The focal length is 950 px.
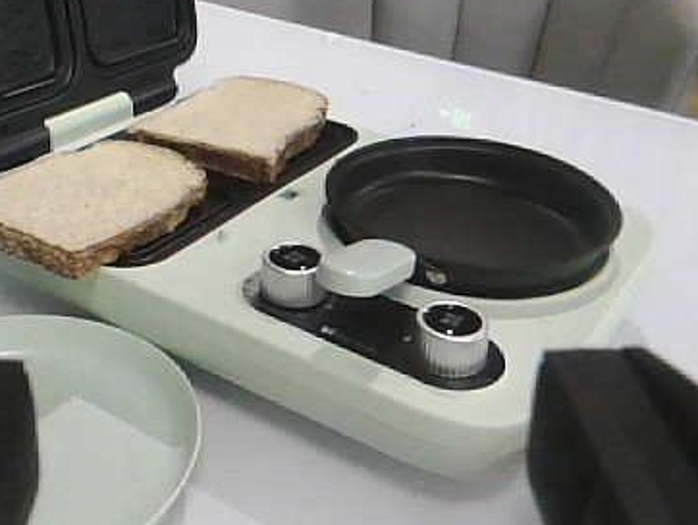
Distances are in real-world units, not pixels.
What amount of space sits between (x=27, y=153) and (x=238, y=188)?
0.138 meters

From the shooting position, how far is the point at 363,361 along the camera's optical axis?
0.431 m

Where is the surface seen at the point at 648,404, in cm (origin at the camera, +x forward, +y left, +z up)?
(10.0, -3.0, -1.4)

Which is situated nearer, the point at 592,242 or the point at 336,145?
the point at 592,242

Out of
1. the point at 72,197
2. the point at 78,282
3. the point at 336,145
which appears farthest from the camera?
the point at 336,145

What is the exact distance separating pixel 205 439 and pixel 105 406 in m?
0.053

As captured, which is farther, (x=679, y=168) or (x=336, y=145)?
(x=679, y=168)

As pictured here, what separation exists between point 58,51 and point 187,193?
5.98 inches

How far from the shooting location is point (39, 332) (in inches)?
19.58

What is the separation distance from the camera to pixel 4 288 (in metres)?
0.566

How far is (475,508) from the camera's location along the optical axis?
44.8cm

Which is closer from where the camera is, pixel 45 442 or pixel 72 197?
pixel 45 442

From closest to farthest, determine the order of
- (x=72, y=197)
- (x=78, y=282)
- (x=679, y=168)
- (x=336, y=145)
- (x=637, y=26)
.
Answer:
1. (x=78, y=282)
2. (x=72, y=197)
3. (x=336, y=145)
4. (x=679, y=168)
5. (x=637, y=26)

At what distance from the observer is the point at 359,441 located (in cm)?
43.9

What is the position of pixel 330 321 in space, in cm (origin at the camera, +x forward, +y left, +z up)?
(45.4, 0.9, -2.8)

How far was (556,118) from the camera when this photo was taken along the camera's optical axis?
881 millimetres

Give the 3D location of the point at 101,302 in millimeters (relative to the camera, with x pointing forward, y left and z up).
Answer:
(489, 129, -21)

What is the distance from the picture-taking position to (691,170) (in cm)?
80.1

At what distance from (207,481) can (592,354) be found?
358 mm

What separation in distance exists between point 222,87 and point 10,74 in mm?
164

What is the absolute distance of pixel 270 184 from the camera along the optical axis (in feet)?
1.909

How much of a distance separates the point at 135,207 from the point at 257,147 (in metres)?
0.101

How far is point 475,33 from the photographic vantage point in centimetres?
145.2
